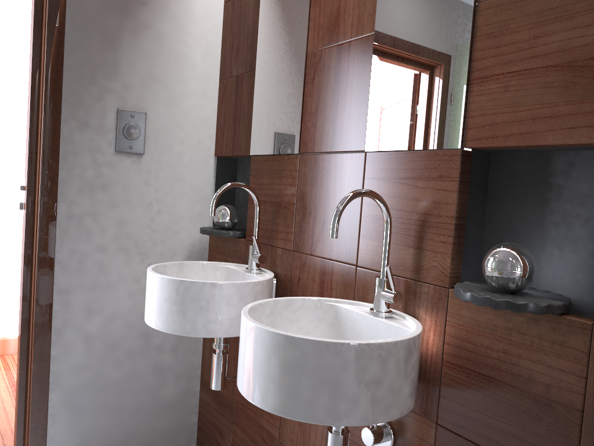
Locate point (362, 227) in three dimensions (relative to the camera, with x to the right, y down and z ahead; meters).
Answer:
(0.18, 0.01, 1.42)

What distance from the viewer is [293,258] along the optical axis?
1.68 m

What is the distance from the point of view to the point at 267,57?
6.05 ft

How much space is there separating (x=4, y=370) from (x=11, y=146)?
1327 millimetres

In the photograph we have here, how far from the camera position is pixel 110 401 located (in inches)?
79.8

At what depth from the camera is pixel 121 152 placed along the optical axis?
1.96 m

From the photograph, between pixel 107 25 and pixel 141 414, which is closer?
pixel 107 25

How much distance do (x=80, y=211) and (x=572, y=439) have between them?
5.50 feet

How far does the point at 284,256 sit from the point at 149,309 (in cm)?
46

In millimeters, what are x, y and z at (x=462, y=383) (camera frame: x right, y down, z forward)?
(366, 356, 1141)

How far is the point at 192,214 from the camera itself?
7.06 ft

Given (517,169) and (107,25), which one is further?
(107,25)

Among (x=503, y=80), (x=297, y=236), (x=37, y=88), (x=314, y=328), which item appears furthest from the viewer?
(x=37, y=88)

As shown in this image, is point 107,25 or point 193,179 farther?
point 193,179

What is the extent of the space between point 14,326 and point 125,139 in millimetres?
1956

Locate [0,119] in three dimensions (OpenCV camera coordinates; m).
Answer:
(-1.78, -0.62, 3.09)

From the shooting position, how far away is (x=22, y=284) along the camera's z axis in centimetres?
188

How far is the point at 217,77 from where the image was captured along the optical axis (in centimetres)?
216

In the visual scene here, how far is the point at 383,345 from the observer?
101cm

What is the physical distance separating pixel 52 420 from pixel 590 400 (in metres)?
1.79

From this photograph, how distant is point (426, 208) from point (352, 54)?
1.72 ft

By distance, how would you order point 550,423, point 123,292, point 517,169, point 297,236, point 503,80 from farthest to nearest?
point 123,292
point 297,236
point 517,169
point 503,80
point 550,423

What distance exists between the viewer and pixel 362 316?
1291 millimetres
